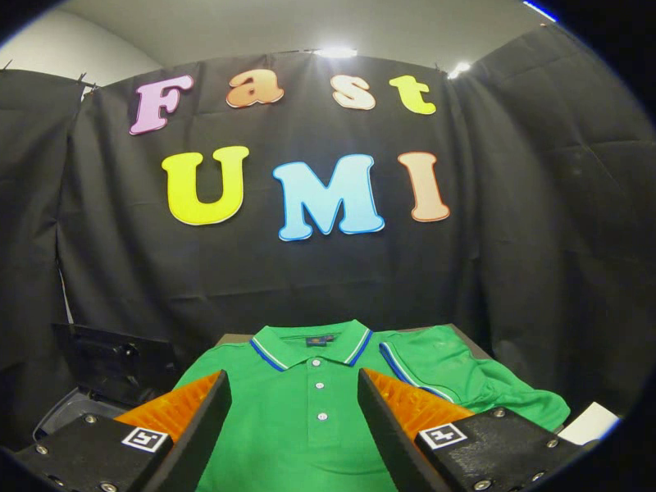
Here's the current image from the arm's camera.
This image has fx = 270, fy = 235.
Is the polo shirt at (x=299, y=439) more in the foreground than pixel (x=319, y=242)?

yes

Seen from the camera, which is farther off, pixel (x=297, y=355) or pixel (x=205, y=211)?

pixel (x=205, y=211)

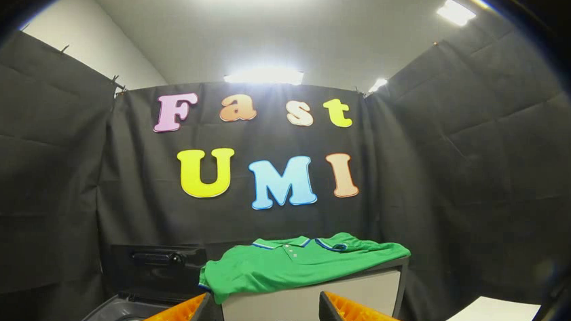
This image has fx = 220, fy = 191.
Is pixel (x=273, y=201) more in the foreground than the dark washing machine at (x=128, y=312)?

no

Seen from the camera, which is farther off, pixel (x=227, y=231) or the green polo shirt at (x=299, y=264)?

pixel (x=227, y=231)

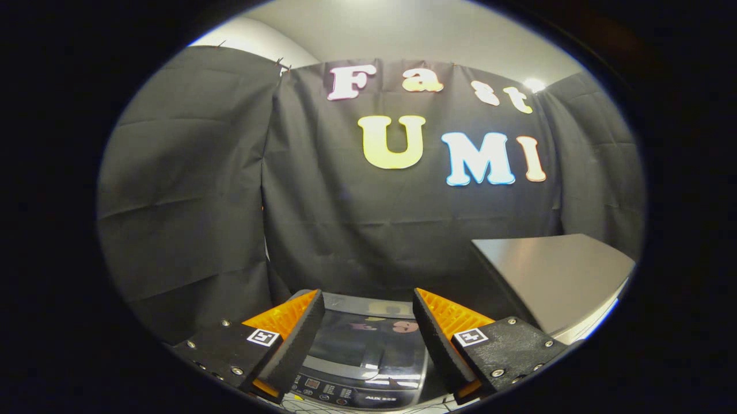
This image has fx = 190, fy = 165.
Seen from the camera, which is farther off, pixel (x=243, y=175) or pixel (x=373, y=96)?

pixel (x=373, y=96)

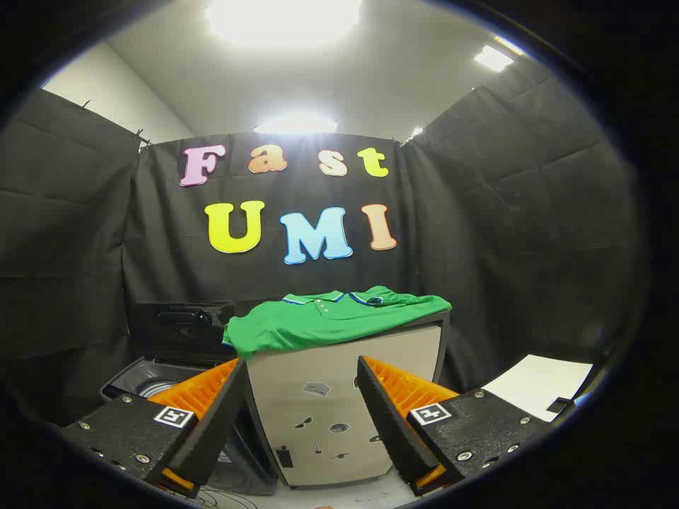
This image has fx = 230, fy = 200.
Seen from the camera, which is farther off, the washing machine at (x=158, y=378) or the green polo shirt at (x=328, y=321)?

the washing machine

